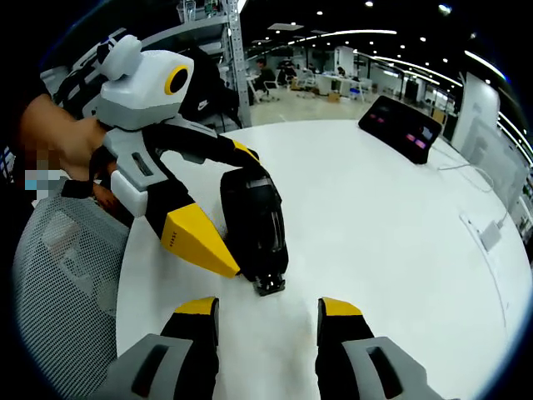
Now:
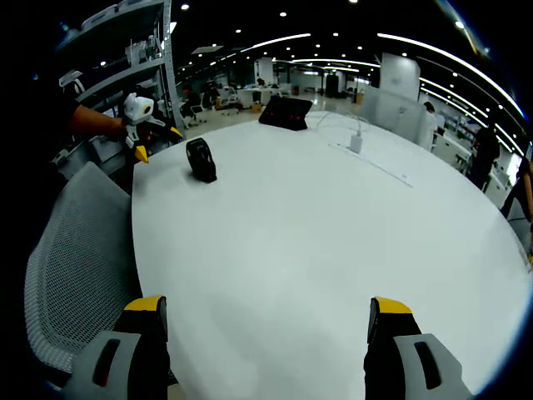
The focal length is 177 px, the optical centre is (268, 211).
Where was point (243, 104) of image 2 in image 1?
[320, 90]
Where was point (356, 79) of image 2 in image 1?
[434, 91]
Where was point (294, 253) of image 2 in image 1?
out of view
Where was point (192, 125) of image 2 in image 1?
[264, 100]
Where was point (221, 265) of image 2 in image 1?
out of view
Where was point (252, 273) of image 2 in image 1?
out of view
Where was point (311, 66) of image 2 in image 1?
[393, 66]
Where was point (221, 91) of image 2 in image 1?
[299, 72]
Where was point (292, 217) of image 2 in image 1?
out of view
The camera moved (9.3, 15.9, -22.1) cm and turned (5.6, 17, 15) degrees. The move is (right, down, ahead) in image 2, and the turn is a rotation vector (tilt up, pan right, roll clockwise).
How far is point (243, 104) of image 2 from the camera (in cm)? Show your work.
Same point in image 1: (320, 90)
Lens distortion: too large to triangulate
Depth ≈ 389.0 cm
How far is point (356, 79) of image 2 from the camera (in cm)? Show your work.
Same point in image 1: (434, 91)
Lens distortion: too large to triangulate
Depth ≈ 384.2 cm
